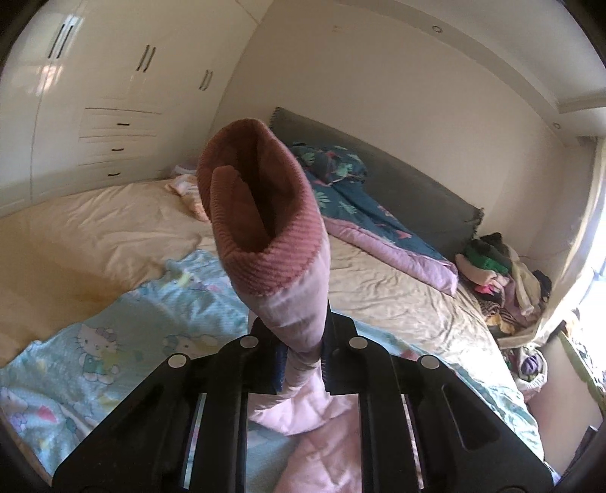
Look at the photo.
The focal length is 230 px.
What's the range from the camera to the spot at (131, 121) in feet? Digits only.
4.2
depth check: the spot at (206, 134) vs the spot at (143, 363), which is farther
spot at (206, 134)
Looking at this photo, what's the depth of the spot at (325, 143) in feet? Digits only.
6.1
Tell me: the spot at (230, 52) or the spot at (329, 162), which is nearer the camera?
spot at (329, 162)
